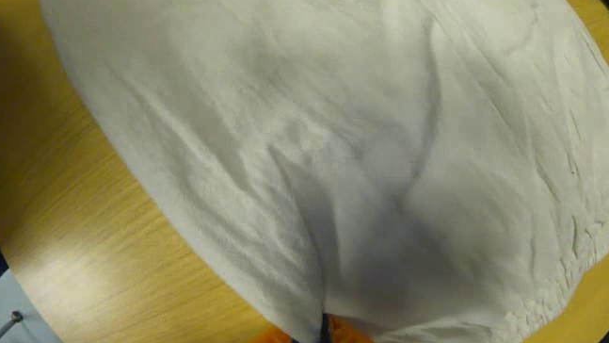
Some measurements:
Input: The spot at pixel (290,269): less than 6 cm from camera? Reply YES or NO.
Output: NO
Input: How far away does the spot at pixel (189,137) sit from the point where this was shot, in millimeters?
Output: 134 mm
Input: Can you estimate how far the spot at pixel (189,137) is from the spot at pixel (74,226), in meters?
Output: 0.100 m
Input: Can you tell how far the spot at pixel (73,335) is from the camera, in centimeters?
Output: 13.7 cm
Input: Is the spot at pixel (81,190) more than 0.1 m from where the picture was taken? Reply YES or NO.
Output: YES
